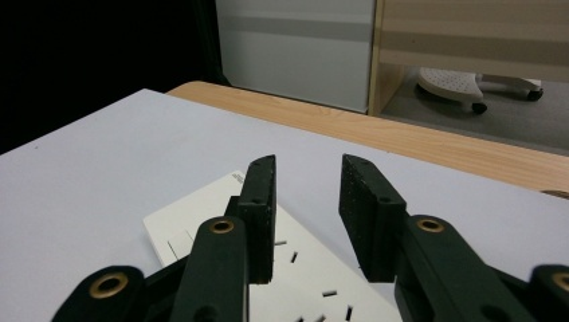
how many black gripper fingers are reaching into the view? there are two black gripper fingers.
Depth reading at the spot at (324,247)? 17.8 cm.
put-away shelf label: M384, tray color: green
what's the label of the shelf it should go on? shelf M384
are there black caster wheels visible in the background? yes, there are black caster wheels at the upper right.
What's the distance to the strip at (291,278) from the camera position? 16.4 cm.
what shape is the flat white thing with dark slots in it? a long rectangle
What's the camera's distance to the spot at (142,125)? 38.1 cm.
